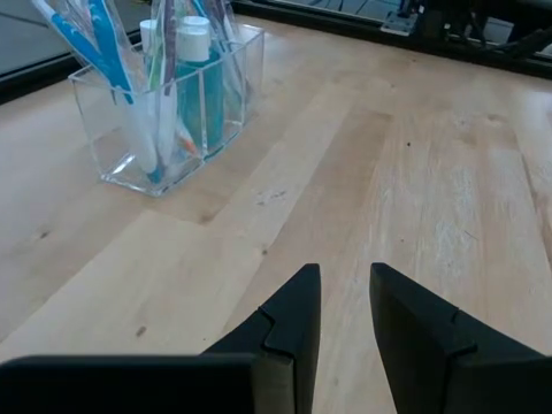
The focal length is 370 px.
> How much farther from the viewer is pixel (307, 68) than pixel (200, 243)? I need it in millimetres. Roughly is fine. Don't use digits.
Two hundred sixty-one millimetres.
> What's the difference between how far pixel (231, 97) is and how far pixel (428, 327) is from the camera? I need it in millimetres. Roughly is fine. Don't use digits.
Two hundred seventy-three millimetres.
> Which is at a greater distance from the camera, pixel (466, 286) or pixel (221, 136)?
Pixel (221, 136).
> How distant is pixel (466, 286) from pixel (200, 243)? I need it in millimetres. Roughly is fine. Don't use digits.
One hundred seventy-two millimetres.
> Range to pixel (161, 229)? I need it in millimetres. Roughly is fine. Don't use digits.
Two hundred fifty-three millimetres.
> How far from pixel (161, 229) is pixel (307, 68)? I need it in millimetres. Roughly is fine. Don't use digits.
Three hundred forty-five millimetres.
